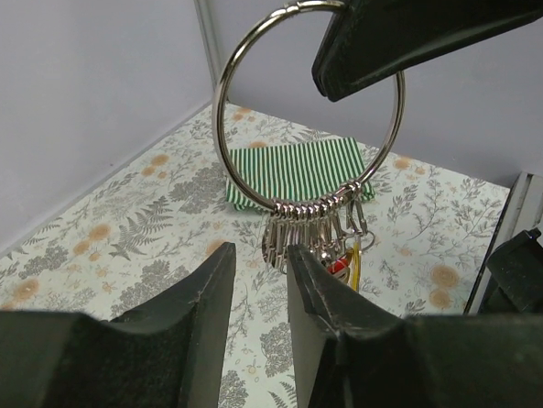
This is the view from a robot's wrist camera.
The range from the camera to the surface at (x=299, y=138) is 31.4 in.
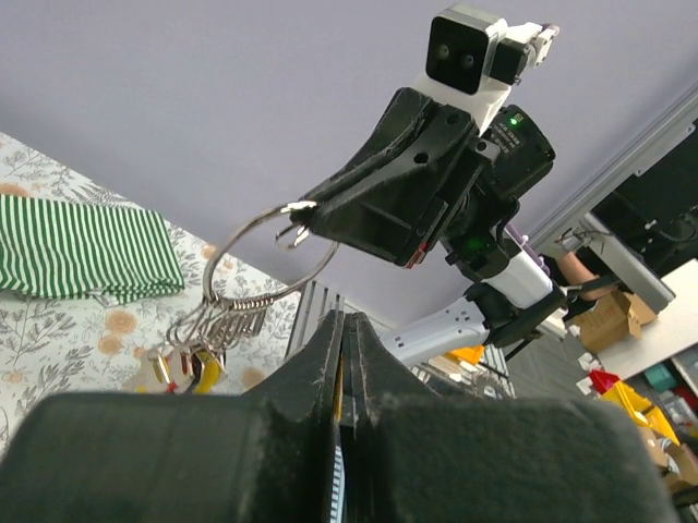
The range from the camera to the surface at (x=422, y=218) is 10.5 in.
